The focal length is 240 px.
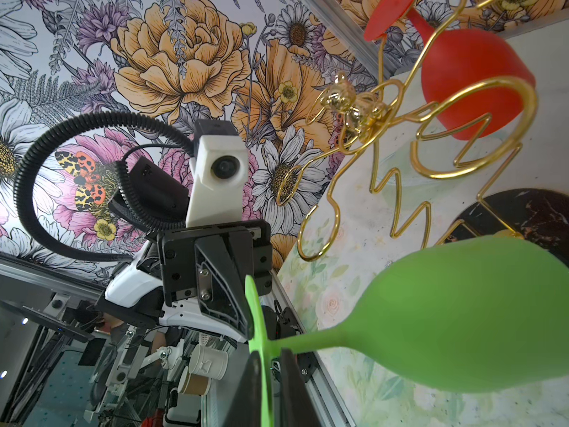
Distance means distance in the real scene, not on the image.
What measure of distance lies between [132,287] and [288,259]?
0.523 metres

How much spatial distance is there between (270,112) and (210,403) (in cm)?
98.6

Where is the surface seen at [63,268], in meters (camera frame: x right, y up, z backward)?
(-0.669, -0.155, -0.673)

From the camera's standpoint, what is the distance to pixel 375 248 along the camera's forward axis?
531 mm

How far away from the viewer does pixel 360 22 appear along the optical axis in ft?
2.372

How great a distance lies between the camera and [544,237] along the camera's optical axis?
1.006ft

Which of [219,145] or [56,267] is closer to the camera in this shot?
[219,145]

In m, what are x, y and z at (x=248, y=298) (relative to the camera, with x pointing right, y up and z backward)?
(-0.021, -0.046, -0.133)

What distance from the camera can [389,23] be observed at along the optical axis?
9.09 inches

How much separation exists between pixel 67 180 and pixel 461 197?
920mm

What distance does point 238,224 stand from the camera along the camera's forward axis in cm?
22.3

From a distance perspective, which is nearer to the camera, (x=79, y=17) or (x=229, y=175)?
(x=229, y=175)

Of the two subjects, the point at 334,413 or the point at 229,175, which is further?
the point at 334,413

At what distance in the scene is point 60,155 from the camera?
1.984ft

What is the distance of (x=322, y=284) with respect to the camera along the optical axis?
622mm

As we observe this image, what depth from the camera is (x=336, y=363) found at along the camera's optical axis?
481 mm

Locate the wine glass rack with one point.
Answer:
(356, 105)

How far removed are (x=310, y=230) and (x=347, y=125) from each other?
57.2cm
